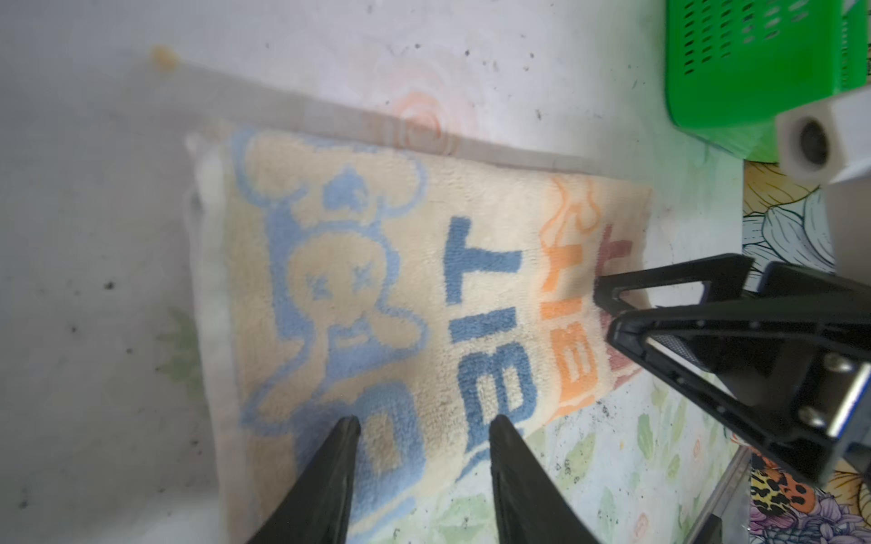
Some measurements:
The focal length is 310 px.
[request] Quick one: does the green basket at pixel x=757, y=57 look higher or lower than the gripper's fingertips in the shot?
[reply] Higher
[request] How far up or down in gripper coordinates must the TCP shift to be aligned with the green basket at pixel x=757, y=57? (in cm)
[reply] 11.2 up
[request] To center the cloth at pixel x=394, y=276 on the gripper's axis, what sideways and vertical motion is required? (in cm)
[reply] 0.9 left / 3.5 up
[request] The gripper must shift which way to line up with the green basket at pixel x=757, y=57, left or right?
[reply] right
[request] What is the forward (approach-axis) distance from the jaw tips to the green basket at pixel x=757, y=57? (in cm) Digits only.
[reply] 19.5
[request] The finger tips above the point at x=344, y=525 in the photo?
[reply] Yep
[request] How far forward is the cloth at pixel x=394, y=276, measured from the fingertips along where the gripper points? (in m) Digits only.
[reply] 0.034
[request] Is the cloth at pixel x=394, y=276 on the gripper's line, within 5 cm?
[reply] Yep
